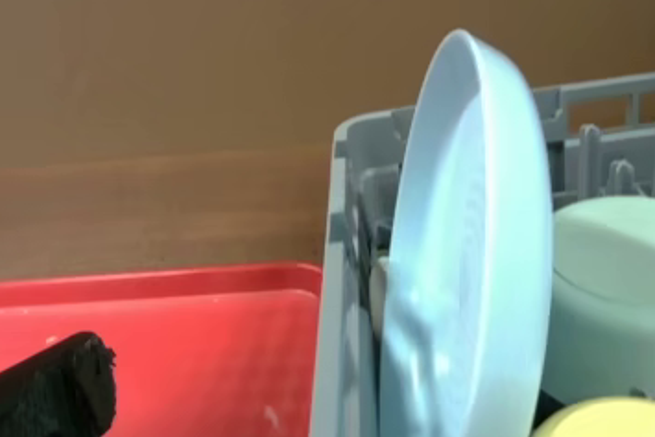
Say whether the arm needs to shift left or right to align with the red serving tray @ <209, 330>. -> left
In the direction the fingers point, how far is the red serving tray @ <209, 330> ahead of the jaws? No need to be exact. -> approximately 0.23 metres
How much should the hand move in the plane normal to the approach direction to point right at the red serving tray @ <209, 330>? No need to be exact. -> left: 0.12 metres, down: 0.20 metres
